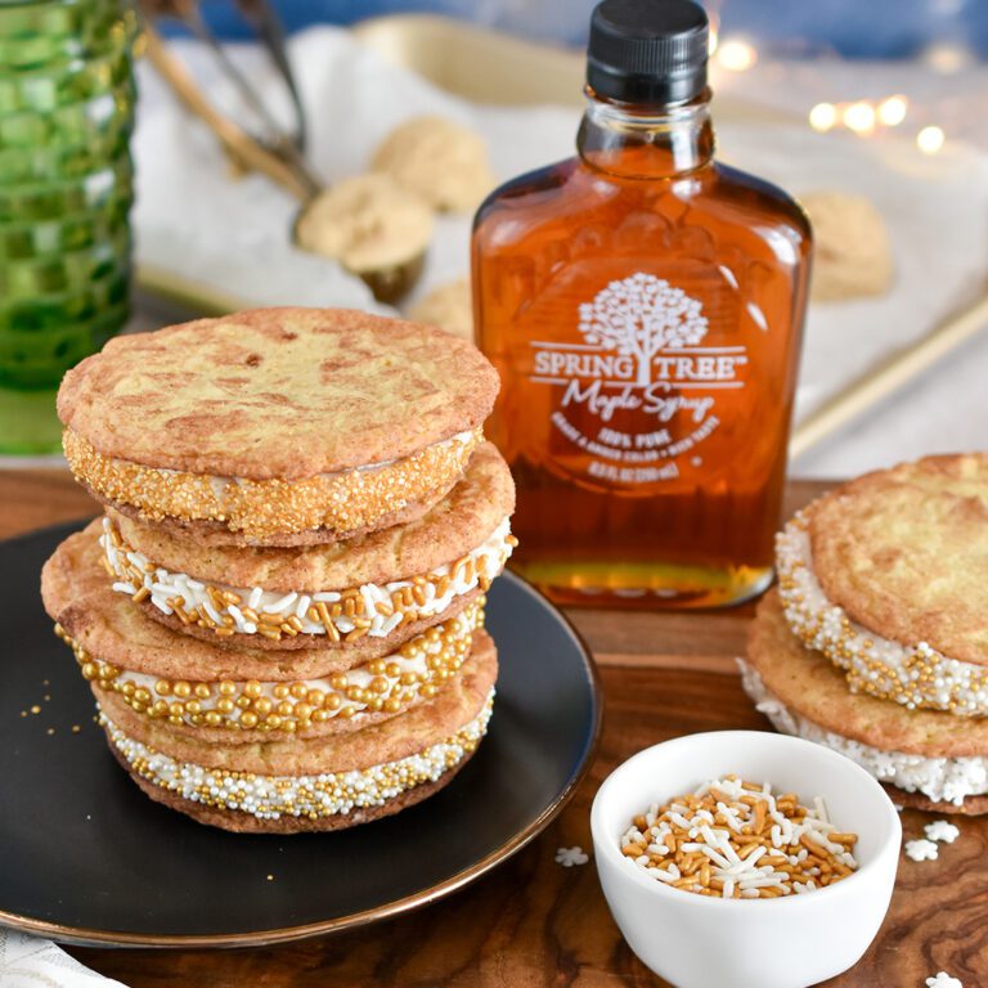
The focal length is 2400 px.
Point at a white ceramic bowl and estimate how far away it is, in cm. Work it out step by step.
Position in the image: (748, 924)
Endpoints: (593, 847), (892, 885)
Span in pixels = sqrt((892 - 593)**2 + (885 - 847)**2) = 301 px
Actual span ~ 6.1 cm
Distance = focal length * actual span / span in pixels = 2400 * 6.1 / 301 = 48.6 cm
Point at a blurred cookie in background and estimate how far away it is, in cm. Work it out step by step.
Position in the image: (438, 162)
Endpoints: (385, 139), (493, 187)
Span in pixels = sqrt((493 - 385)**2 + (187 - 139)**2) = 118 px
Actual span ~ 4.5 cm
Distance = focal length * actual span / span in pixels = 2400 * 4.5 / 118 = 91.5 cm
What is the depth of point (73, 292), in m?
0.738
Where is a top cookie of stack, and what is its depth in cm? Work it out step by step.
Position in the image: (278, 425)
Endpoints: (66, 436), (490, 409)
Span in pixels = sqrt((490 - 66)**2 + (436 - 409)**2) = 425 px
Actual span ~ 8.8 cm
Distance = focal length * actual span / span in pixels = 2400 * 8.8 / 425 = 49.7 cm
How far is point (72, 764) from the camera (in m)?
0.544
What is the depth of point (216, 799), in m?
0.521
